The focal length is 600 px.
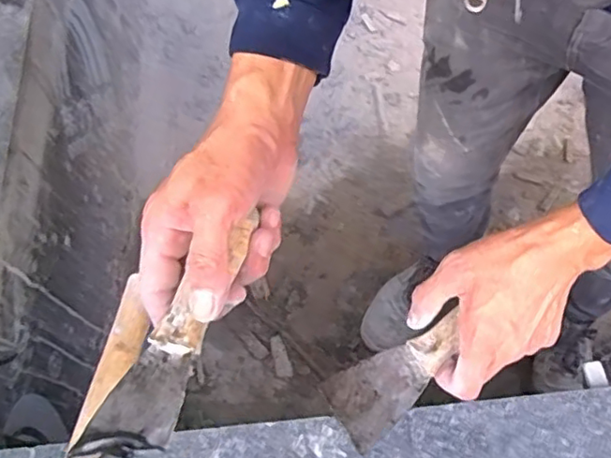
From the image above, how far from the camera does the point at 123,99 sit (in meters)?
1.276

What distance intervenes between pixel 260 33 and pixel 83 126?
29.93 inches

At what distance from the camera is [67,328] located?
3.129 ft

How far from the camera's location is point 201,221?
0.346 m

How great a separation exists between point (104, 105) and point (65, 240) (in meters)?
0.330

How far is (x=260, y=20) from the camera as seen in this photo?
1.234ft

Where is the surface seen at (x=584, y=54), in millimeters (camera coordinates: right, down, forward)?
(262, -163, 535)

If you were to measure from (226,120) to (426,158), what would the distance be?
0.439 metres

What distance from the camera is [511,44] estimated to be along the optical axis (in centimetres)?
58.3

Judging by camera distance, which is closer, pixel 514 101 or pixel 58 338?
pixel 514 101

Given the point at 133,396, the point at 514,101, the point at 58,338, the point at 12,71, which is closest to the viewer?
the point at 133,396

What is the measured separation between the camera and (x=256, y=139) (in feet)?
1.196

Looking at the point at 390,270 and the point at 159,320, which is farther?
the point at 390,270

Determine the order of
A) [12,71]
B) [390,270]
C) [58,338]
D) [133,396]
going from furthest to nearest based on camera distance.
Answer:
[390,270]
[58,338]
[12,71]
[133,396]

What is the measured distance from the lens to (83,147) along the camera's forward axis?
1037mm

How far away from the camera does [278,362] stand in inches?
46.35

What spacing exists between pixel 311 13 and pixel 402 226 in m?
0.910

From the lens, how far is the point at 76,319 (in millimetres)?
980

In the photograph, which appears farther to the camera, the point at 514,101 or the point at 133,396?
the point at 514,101

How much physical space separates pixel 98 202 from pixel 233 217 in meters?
0.818

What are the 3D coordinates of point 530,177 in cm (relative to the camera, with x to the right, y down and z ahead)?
(52.1, -11.9, 133.1)

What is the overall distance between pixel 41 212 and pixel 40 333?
165 millimetres

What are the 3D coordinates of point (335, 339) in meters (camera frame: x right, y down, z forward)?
(0.064, 0.218, 1.194)
